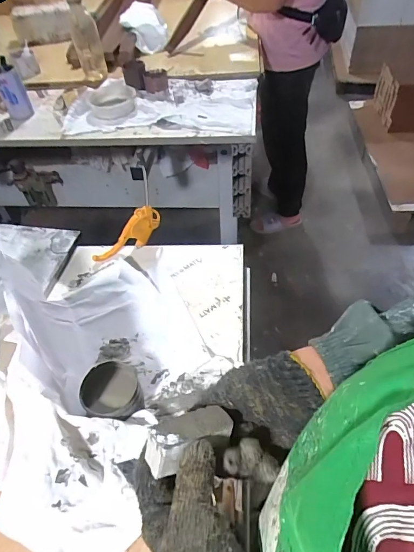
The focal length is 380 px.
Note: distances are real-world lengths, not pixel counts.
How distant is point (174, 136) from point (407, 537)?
90.5 cm

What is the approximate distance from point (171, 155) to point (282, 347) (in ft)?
2.83

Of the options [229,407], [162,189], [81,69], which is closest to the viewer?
[229,407]

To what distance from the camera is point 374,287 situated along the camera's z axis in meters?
1.73

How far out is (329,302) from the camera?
1665 millimetres

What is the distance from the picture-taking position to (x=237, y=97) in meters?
1.00

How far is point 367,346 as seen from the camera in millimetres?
343

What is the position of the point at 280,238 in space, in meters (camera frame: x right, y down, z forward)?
(0.373, -0.188, 1.907)

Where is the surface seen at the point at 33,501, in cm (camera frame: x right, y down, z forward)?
(-16.4, 21.3, 35.7)

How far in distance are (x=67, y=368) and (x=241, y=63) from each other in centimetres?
108.5

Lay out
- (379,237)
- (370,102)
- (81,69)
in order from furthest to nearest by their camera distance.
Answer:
1. (370,102)
2. (379,237)
3. (81,69)

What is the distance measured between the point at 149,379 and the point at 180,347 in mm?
57

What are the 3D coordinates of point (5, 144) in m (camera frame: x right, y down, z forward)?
(-0.525, -0.343, 0.973)

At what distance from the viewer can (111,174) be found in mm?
1507

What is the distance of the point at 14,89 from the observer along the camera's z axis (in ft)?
3.25

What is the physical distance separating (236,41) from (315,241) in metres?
0.99

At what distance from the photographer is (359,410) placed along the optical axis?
0.22 metres

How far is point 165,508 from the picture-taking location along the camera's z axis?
0.935ft

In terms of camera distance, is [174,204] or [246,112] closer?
[246,112]

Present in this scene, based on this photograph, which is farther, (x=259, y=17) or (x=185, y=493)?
(x=259, y=17)

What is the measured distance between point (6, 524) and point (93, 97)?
1.00 metres

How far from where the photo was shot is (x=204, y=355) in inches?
19.07

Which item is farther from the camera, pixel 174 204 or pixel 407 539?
pixel 174 204
